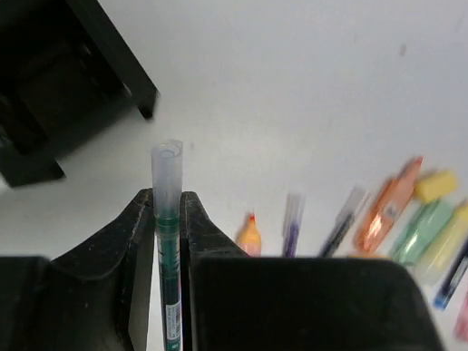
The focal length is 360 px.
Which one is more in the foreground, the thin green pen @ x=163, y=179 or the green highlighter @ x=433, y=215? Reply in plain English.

Comparing the thin green pen @ x=163, y=179 with the green highlighter @ x=433, y=215, the nearer to the camera is the thin green pen.

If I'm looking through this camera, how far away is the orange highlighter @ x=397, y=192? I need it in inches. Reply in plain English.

Seen from the camera, the orange highlighter @ x=397, y=192 lies at a depth of 14.3 in.

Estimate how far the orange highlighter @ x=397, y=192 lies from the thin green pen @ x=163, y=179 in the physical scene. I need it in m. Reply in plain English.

Going straight from the thin green pen @ x=163, y=179 to the orange highlighter @ x=397, y=192 covers 0.317 m.

